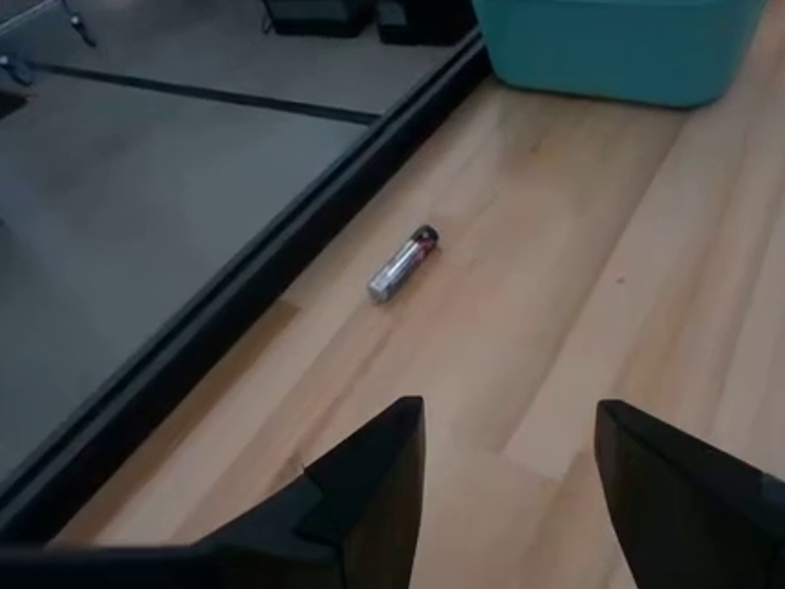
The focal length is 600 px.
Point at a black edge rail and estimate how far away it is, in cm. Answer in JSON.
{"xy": [33, 503], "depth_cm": 20.6}
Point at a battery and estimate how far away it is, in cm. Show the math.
Location: (390, 277)
Edges: (372, 297), (434, 230)
Span in the image = √((434 − 372)² + (297 − 230)²) = 91 px
Physical span ≈ 4.3 cm
Depth = focal length × physical span / span in the image = 600 × 4.3 / 91 = 28.4 cm
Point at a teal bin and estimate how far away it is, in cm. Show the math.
Location: (639, 42)
Edges: (487, 46), (747, 46)
Span in the image = 747 − 487 = 260 px
Physical span ≈ 13.6 cm
Depth = focal length × physical span / span in the image = 600 × 13.6 / 260 = 31.4 cm
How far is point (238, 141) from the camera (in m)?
2.123
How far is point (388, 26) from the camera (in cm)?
239.6
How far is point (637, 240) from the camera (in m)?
0.255
